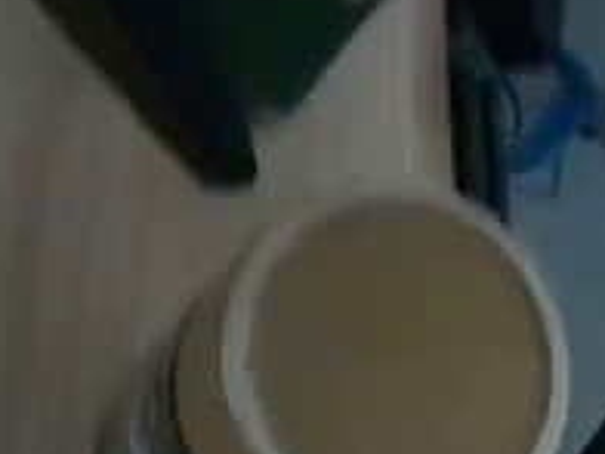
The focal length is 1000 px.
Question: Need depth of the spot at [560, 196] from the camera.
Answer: That's 1.51m.

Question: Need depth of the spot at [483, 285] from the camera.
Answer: That's 0.17m.

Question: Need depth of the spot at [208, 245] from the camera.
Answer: That's 0.27m.

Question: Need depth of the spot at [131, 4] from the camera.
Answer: That's 0.11m.

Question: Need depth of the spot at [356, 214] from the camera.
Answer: That's 0.16m.

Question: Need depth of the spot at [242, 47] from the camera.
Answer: That's 0.25m.

